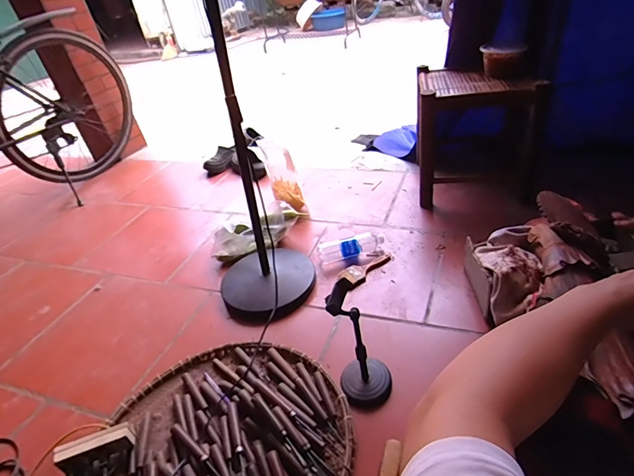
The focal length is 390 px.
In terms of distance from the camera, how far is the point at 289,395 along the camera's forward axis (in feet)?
2.760

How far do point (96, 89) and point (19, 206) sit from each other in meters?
0.654

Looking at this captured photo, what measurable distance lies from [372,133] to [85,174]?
1.493 m

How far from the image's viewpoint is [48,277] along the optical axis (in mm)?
1404

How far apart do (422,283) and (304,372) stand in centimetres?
41.1

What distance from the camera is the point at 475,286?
3.236 ft

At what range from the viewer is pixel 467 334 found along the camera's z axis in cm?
89.5

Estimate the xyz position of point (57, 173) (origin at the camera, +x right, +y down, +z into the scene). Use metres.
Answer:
(-1.159, -0.288, 1.853)

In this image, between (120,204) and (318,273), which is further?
(120,204)

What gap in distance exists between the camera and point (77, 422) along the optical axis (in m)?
0.909

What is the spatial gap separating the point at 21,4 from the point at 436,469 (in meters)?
2.420

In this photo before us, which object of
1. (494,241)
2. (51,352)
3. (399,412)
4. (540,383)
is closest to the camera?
(540,383)

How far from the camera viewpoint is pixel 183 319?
1110 millimetres

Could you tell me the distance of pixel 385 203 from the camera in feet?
4.696

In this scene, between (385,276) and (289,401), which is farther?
(385,276)

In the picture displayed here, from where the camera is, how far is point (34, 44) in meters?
1.747

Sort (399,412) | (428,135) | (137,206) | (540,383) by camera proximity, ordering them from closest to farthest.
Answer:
(540,383)
(399,412)
(428,135)
(137,206)

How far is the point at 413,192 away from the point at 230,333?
82.8cm

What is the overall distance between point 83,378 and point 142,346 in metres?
0.144

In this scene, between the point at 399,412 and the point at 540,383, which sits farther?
the point at 399,412

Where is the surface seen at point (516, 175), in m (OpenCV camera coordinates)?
(0.686, -0.215, 1.292)

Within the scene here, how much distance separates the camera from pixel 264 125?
100.23 inches

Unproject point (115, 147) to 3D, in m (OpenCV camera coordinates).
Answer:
(-1.045, -0.474, 2.134)
